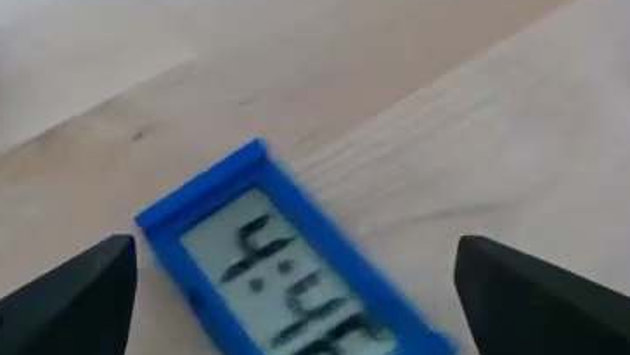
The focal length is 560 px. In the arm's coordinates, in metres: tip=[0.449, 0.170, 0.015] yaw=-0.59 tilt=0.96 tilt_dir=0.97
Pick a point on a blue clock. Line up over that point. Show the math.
Blue clock: pixel (295, 293)
Spot straight below the gripper: (292, 268)
Offset right in the image ≈ 0.000 m
Offset up in the image ≈ -0.005 m
Image right, in the arm's axes = (cos(yaw), sin(yaw)) = (cos(-0.59), sin(-0.59)) = (0.831, -0.556)
Image up, in the arm's axes = (-sin(yaw), cos(yaw)) = (0.556, 0.831)
Move = offset right * image right + offset up * image up = 0.000 * (0.831, -0.556) + (-0.005) * (0.556, 0.831) = (-0.003, -0.004) m
Target = tip + move = (0.449, 0.170) + (-0.003, -0.004) = (0.446, 0.166) m
Length of the move = sqrt((-0.003)^2 + (-0.004)^2) = 0.005 m
Lined up to begin with (within 0.02 m)? 0.005 < 0.02, so yes
